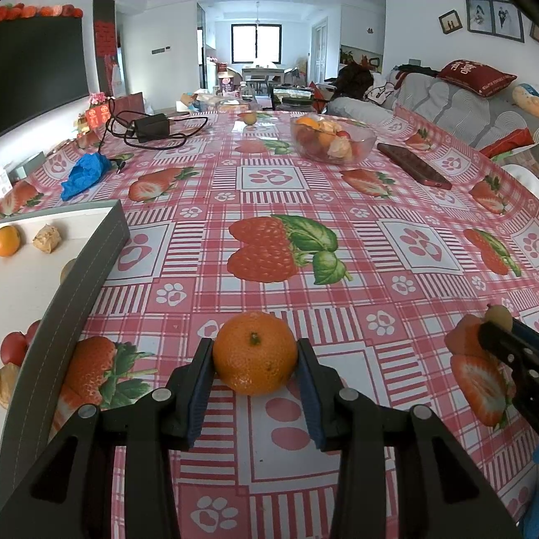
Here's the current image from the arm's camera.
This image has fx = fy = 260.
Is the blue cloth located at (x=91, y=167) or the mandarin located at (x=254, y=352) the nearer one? the mandarin
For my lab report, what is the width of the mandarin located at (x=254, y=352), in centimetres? 3.5 cm
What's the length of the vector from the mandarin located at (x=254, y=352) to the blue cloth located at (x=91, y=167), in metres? 0.361 m
